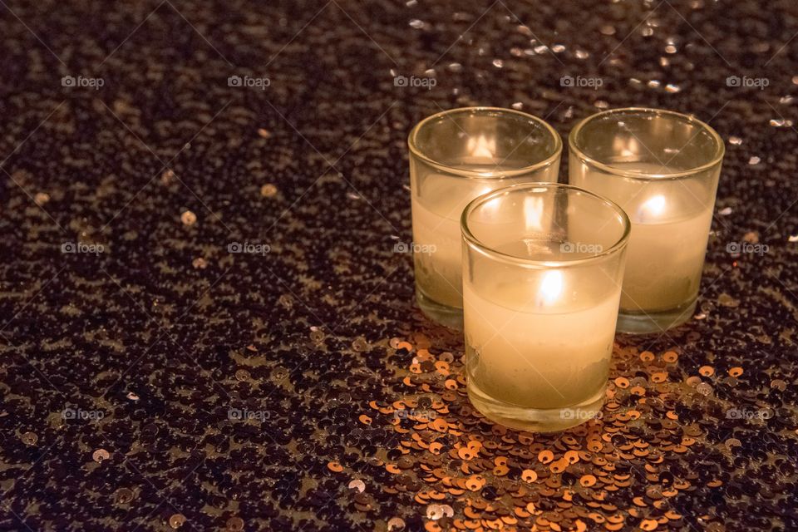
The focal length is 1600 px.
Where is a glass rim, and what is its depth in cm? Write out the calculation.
Position in the image: (534, 262)
Edge pixels: (460, 224), (631, 232)
Apparent span = sqrt((631 - 460)^2 + (232 - 224)^2) = 171 px
True span: about 5.5 cm
Distance from the camera = focal length * true span / apparent span = 1600 * 5.5 / 171 = 51.5 cm
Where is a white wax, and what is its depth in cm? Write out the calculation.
Position in the image: (539, 340)
Edge pixels: (465, 337), (612, 343)
Apparent span = sqrt((612 - 465)^2 + (343 - 337)^2) = 147 px
True span: about 4.7 cm
Distance from the camera = focal length * true span / apparent span = 1600 * 4.7 / 147 = 51.2 cm
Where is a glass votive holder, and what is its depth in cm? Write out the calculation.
Position in the image: (541, 302)
Edge pixels: (534, 430), (546, 183)
Apparent span = sqrt((546 - 534)^2 + (430 - 183)^2) = 247 px
True span: about 8.1 cm
Distance from the camera = focal length * true span / apparent span = 1600 * 8.1 / 247 = 52.5 cm
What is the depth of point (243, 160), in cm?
68.6
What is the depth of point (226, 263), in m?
0.620
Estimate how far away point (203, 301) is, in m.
0.597
